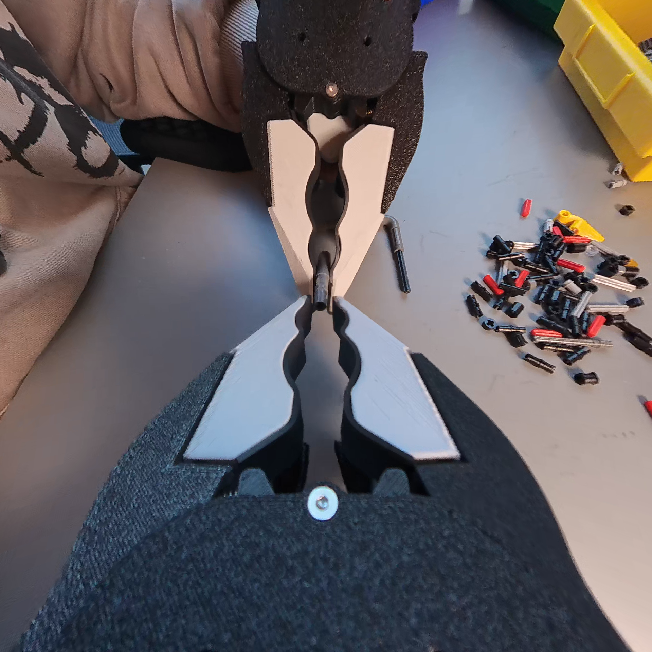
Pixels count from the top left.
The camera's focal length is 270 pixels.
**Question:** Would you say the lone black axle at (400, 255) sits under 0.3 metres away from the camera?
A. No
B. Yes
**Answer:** B. Yes

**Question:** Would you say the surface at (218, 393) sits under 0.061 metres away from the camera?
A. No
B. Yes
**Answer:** A. No

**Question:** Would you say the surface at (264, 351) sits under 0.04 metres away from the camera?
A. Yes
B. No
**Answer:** B. No

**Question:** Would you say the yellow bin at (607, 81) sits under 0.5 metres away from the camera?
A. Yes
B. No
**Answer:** A. Yes

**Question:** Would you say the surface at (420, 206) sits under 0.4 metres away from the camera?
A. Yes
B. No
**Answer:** A. Yes

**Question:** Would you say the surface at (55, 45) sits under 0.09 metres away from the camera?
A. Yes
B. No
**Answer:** B. No

